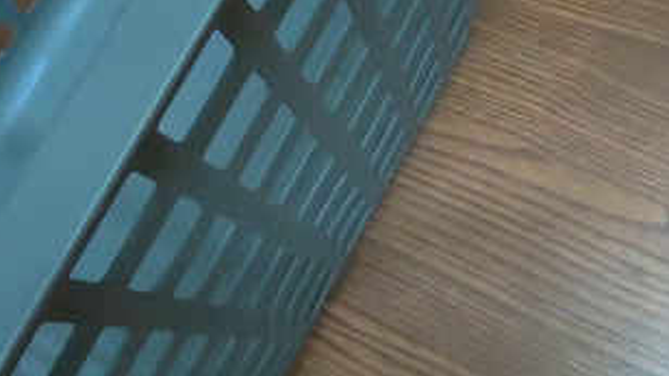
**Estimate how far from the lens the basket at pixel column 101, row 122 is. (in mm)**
147 mm

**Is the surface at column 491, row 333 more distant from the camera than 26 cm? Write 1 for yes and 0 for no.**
1

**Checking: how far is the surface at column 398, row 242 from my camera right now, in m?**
0.387 m

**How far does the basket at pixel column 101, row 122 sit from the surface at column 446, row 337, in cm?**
25.8 cm

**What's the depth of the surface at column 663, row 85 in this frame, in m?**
0.365 m

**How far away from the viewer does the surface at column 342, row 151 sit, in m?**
0.279 m

